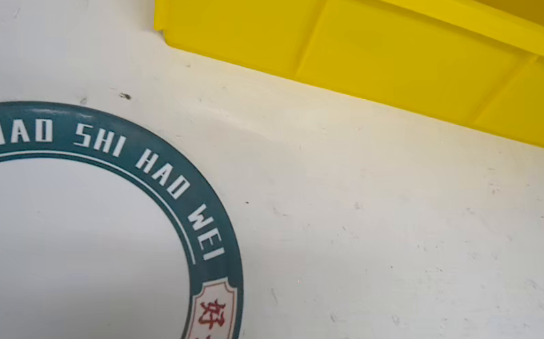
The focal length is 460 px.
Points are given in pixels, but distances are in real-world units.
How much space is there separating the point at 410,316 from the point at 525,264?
0.358ft

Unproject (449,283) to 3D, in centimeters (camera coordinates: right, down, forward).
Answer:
(11.2, 6.7, 27.9)

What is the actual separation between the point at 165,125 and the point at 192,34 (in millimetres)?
64

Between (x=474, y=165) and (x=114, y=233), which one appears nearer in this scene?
(x=114, y=233)

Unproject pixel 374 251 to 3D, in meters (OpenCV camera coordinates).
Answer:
(0.063, 0.046, 0.275)

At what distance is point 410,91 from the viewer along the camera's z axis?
1.108 ft

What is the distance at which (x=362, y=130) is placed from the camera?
1.087 ft

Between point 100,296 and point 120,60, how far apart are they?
5.85 inches

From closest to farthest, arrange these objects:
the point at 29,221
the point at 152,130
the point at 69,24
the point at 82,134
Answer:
the point at 29,221, the point at 82,134, the point at 152,130, the point at 69,24

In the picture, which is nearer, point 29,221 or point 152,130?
point 29,221

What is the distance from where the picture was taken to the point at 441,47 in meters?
0.301

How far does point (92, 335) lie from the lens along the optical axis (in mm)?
205

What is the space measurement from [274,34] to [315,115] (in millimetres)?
60

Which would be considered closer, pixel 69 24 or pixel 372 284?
pixel 372 284

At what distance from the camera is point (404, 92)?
1.116 ft

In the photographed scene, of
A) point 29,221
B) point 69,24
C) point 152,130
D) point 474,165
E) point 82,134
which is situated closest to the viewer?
point 29,221

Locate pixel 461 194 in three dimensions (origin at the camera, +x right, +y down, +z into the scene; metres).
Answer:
(0.139, 0.017, 0.325)

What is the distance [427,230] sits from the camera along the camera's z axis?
0.975 feet

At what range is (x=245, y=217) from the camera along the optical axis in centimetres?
26.5

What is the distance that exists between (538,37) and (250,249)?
0.224 meters

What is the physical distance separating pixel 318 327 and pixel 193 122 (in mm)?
138

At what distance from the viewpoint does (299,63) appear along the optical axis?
1.051ft

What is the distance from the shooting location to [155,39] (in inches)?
12.65
